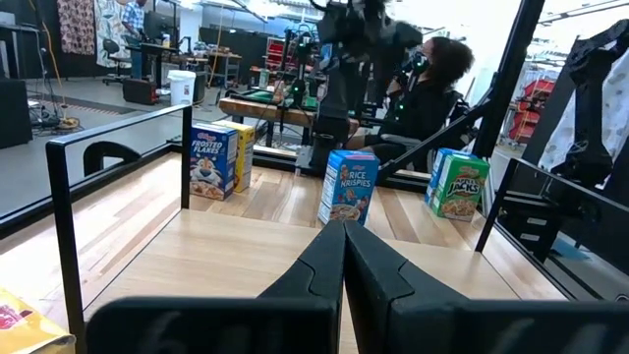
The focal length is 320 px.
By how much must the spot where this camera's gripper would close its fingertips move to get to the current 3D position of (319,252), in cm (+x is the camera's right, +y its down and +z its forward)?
(-0.9, -0.1, -3.2)

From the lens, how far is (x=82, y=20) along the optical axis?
381.8 centimetres

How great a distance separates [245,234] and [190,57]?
4.470 metres

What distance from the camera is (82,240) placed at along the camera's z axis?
1.296 feet

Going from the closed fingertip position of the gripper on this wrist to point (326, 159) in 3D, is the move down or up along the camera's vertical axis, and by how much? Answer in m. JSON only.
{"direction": "up", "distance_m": 0.067}

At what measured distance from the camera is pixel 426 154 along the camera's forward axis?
78.2 centimetres

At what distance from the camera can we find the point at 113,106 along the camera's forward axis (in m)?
4.625

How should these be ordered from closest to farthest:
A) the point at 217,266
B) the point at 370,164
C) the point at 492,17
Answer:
the point at 217,266
the point at 370,164
the point at 492,17

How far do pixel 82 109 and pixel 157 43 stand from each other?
1369 mm

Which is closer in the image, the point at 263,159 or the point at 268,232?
the point at 268,232

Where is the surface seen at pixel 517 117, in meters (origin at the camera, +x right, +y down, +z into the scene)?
(2.716, -0.843, 4.273)

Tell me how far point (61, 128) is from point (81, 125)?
209mm

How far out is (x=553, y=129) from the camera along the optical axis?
10.432 ft

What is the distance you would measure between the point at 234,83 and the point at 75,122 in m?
1.904

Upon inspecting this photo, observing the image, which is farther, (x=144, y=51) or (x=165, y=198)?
(x=144, y=51)

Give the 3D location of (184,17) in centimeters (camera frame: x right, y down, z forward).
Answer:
(-169.1, -207.4, 402.9)

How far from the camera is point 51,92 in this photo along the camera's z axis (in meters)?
3.670

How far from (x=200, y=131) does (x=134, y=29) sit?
451.1 centimetres

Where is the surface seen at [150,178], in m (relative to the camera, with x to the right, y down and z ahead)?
(-0.316, -0.003, 0.603)

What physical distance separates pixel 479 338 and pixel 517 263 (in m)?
0.576

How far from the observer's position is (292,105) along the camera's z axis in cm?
183.7

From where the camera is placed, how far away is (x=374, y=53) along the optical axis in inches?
18.14

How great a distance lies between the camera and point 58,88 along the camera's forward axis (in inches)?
163.10

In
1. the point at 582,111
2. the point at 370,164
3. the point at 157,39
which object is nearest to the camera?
the point at 370,164

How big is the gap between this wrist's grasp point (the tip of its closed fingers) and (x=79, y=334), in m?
0.248

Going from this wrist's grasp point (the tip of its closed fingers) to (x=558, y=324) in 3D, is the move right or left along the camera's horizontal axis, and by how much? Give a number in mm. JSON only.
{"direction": "right", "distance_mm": 17}

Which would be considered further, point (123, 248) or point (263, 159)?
point (263, 159)
